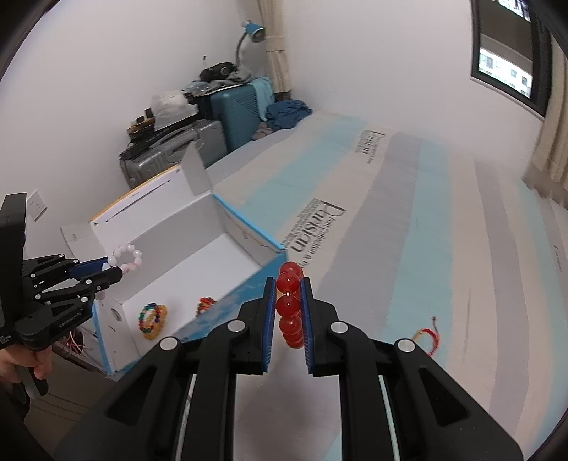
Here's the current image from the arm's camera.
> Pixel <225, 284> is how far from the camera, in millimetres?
419 millimetres
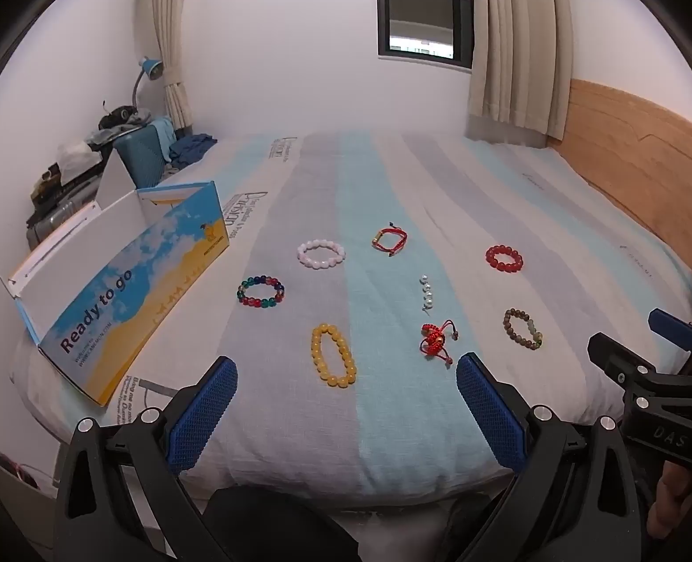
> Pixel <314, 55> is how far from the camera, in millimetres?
938 millimetres
